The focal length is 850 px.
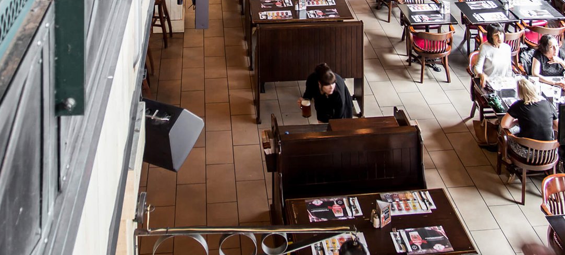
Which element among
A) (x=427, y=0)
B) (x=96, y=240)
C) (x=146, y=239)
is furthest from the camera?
(x=427, y=0)

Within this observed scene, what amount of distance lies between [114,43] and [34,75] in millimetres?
1361

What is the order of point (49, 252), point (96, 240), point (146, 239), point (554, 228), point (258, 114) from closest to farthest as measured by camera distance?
1. point (49, 252)
2. point (96, 240)
3. point (554, 228)
4. point (146, 239)
5. point (258, 114)

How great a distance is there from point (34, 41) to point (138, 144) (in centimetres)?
426

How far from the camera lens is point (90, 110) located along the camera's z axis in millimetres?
2170

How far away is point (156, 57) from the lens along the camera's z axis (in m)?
12.2

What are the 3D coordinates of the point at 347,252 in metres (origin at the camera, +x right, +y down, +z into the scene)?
(0.23, 0.44, 2.99)

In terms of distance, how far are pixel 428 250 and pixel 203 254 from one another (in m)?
2.15

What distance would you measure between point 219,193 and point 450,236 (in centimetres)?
286

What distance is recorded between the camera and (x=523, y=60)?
10587 mm

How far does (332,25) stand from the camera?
33.7 ft

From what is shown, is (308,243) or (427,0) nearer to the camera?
(308,243)

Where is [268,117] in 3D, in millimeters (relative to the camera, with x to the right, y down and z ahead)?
(-169, -121, 10328)

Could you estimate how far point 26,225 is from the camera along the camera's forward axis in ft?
4.40

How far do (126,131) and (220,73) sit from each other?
7.31 metres

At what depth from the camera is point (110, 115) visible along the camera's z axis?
3.31 m

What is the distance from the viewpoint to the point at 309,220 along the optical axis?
6.56 meters

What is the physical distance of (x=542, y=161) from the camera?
818cm

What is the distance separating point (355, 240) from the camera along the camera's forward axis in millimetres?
3209

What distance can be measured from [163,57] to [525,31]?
5.07 metres

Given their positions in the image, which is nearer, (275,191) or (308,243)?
(308,243)

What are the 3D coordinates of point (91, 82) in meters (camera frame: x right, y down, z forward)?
(-0.47, -0.11, 2.08)
